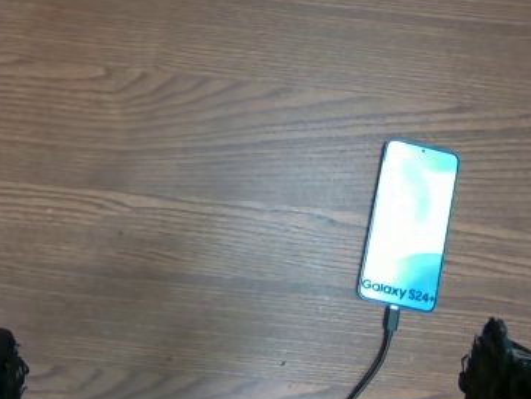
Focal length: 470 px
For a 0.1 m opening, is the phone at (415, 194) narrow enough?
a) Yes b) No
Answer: a
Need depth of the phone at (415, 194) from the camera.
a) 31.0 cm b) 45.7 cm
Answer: b
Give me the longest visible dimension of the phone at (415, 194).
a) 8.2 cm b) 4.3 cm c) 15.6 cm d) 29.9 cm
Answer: c
